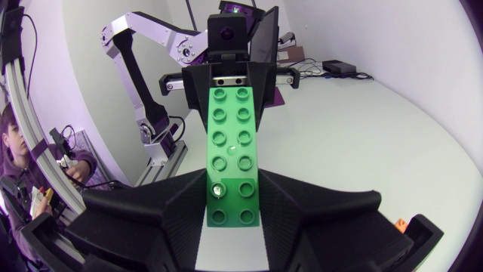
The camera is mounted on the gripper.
A grasp on the green brick requires a jaw opening of about 3 cm.
Measured from the camera, the green brick is 11 cm away.
